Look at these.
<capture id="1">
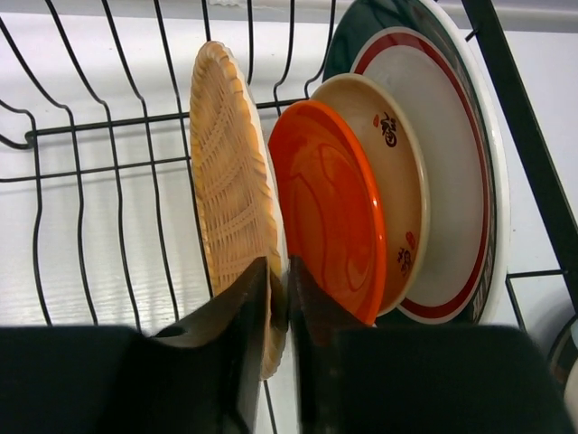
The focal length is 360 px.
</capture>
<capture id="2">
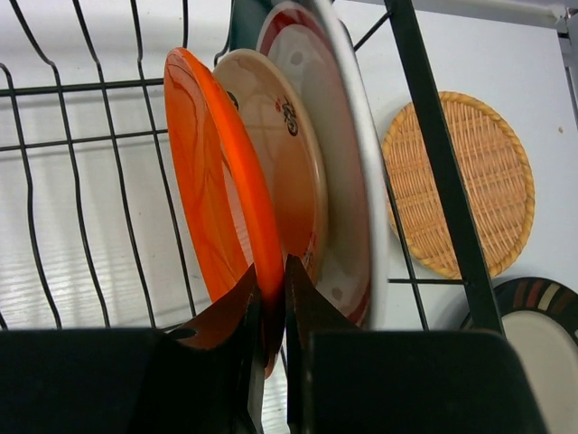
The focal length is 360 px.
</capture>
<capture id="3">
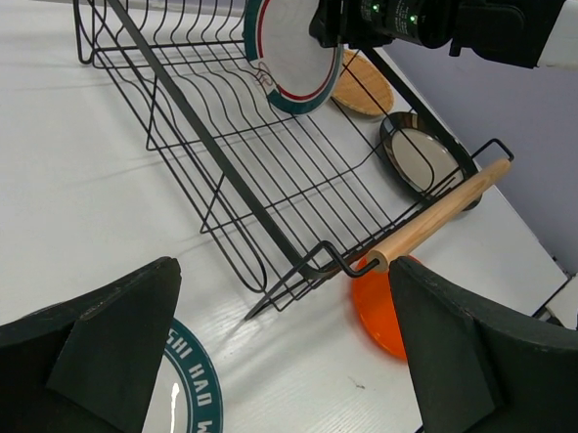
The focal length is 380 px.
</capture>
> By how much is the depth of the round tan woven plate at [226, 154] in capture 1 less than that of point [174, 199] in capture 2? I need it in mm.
68 millimeters
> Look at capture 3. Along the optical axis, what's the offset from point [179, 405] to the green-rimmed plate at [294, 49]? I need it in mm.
~191 millimeters
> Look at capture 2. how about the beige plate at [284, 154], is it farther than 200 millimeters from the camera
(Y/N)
N
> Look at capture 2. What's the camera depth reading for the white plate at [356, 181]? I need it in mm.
~119 millimeters
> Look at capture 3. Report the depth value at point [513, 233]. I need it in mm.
~698 millimeters
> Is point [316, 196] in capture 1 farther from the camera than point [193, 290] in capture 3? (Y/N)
N
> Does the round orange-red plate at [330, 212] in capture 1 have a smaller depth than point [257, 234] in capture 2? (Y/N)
N
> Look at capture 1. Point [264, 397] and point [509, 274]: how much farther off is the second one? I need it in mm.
~54 millimeters
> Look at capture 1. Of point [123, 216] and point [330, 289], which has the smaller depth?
point [330, 289]
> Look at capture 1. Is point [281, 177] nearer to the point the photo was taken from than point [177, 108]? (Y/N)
Y
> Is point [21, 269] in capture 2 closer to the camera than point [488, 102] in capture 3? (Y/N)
Y
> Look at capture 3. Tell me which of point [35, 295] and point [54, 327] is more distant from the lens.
point [35, 295]
